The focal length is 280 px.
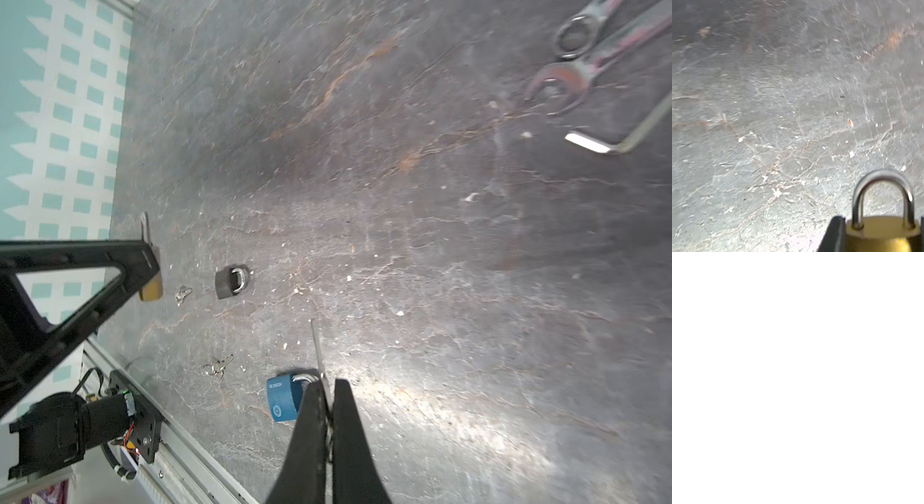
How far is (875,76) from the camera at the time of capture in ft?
0.793

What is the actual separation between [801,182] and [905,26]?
0.520 ft

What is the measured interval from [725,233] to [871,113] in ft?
0.454

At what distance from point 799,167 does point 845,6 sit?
0.132 m

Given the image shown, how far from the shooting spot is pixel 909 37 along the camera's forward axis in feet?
0.791

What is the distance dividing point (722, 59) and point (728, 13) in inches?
1.31

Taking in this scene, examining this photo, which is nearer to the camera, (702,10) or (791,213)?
(702,10)

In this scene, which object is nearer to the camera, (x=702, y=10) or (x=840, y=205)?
(x=702, y=10)

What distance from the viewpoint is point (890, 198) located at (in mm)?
256

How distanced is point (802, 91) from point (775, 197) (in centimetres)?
8.0

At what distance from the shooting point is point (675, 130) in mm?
231

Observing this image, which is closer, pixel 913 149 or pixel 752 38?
pixel 752 38

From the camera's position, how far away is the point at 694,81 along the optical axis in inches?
8.96

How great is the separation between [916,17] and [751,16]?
14.7 centimetres

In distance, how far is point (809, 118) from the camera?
240 mm

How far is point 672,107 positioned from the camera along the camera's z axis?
22.8 centimetres

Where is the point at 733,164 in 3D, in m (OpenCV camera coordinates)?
(-0.043, 0.024, 0.238)

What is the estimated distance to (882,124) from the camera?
0.248 meters

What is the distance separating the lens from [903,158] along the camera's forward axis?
25.3 cm

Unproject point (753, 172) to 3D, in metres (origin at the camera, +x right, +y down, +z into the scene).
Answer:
(-0.030, 0.031, 0.240)

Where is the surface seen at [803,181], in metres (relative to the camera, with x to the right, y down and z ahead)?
(0.007, 0.040, 0.245)
